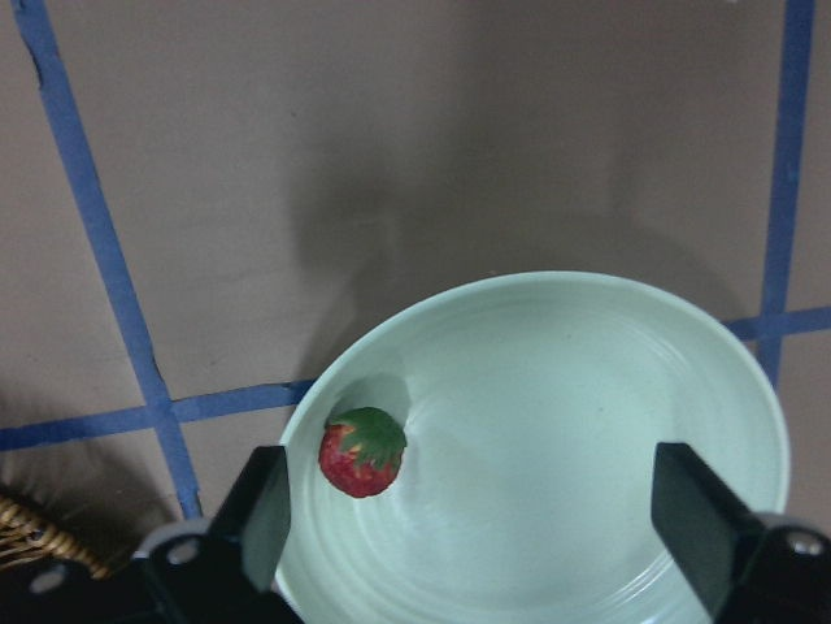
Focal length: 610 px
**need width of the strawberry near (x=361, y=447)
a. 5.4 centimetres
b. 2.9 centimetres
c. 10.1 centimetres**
b.

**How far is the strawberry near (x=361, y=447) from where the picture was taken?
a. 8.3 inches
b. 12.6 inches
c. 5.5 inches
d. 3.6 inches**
a.

